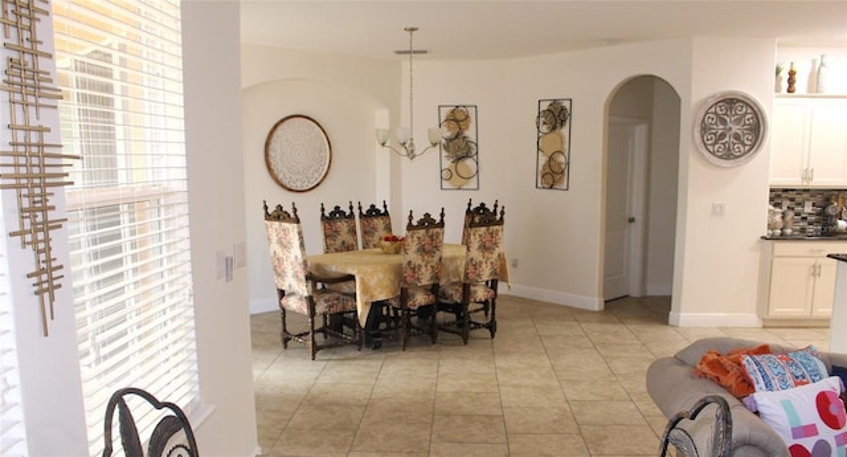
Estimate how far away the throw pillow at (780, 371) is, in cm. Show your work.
Edges: (748, 375), (824, 364)
True size ~ 29.7 cm
Size in the image = sqrt((824 - 748)**2 + (375 - 364)**2) = 77 px
Focal length ~ 600 px
Distance = focal length * true size / size in the image = 600 * 29.7 / 77 = 231.4 cm
